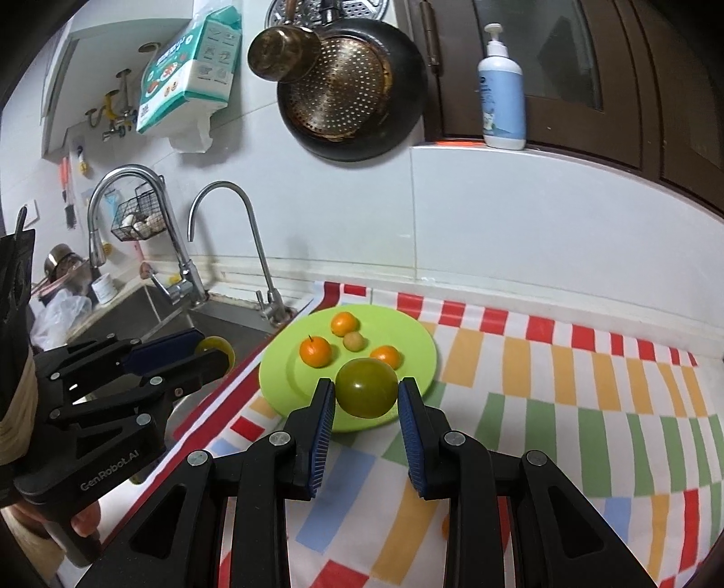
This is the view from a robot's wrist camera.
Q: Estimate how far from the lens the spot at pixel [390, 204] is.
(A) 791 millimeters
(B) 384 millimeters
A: (B)
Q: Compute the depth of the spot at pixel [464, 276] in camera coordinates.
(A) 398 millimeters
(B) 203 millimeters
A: (A)
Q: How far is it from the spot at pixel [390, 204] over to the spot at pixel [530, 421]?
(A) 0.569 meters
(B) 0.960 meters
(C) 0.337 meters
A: (C)
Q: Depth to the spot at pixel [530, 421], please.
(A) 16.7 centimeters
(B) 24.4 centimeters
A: (B)
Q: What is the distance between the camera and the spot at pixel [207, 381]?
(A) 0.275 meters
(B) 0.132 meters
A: (B)
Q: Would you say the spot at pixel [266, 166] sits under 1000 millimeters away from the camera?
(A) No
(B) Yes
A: (B)
